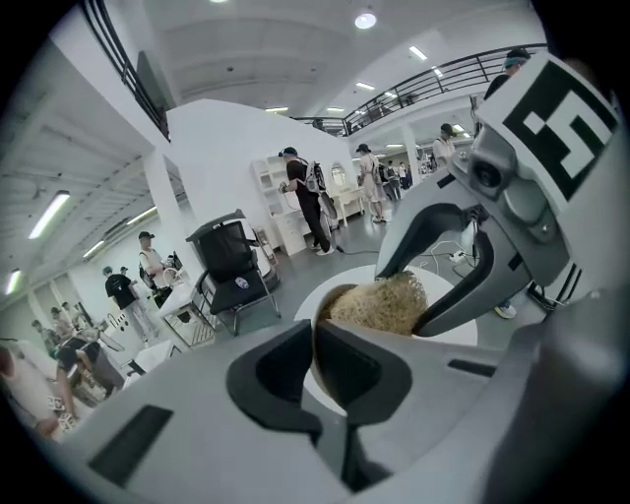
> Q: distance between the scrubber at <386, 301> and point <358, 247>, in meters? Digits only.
2.33
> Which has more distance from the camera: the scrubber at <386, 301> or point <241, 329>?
point <241, 329>
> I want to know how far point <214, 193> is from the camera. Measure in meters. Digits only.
2.37
